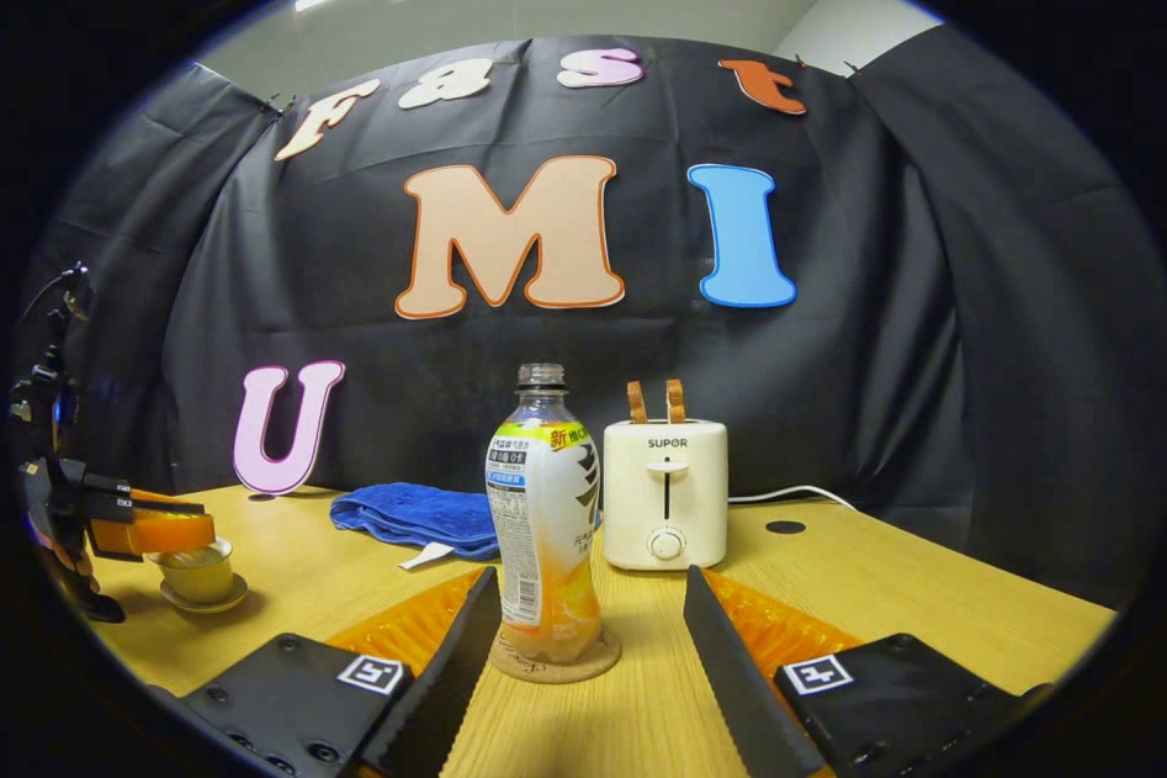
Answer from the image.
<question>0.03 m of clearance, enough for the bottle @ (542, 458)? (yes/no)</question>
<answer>no</answer>
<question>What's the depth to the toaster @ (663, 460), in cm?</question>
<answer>31.5</answer>
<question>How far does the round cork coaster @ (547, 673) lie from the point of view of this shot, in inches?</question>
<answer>7.0</answer>
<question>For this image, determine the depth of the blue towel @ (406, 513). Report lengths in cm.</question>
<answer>40.8</answer>
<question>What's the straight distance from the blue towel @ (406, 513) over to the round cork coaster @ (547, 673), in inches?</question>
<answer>12.0</answer>
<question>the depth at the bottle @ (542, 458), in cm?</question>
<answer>17.3</answer>
